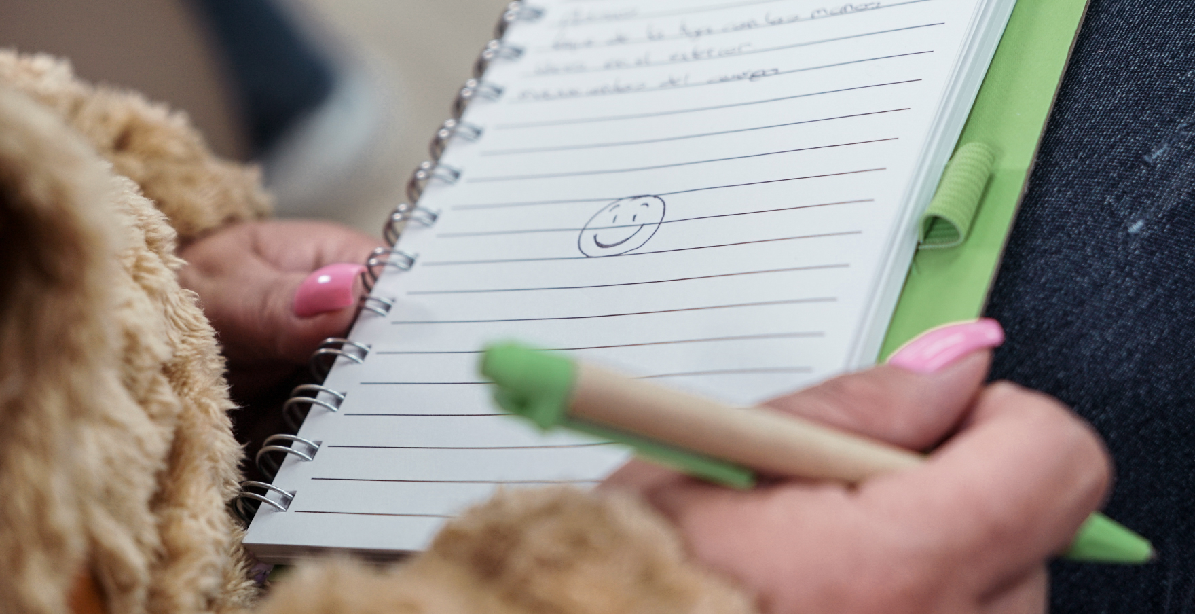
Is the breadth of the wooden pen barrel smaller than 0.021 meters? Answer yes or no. yes
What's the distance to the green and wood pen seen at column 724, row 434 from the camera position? 0.220 meters
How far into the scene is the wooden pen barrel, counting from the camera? 0.221 meters
